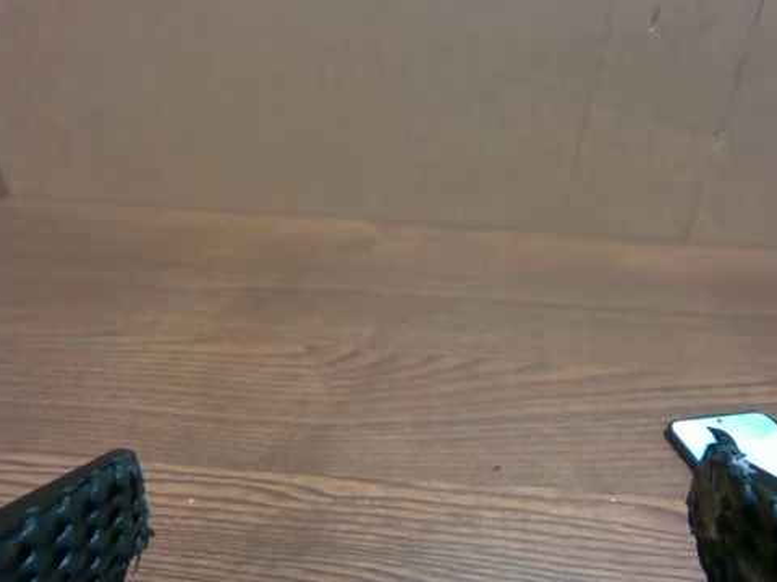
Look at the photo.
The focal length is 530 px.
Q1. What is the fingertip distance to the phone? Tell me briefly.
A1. 32.9 centimeters, roughly.

